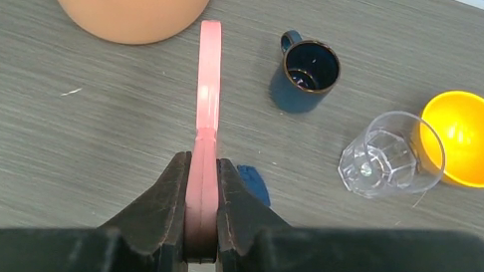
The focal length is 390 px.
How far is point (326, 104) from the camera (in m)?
0.490
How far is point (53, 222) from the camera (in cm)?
41.2
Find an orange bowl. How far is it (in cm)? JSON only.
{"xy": [477, 136], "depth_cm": 45.8}
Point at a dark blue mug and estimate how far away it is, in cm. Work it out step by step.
Location: (306, 75)
Edge pixels: (297, 112), (313, 41)
Size in pixels = sqrt((313 - 297)^2 + (112 - 41)^2) = 73 px
Real size ≈ 8.3 cm
Depth = focal length * real size / size in pixels = 390 * 8.3 / 73 = 44.3 cm
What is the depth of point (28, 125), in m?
0.447
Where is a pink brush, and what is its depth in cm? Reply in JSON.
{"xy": [202, 194], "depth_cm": 10.5}
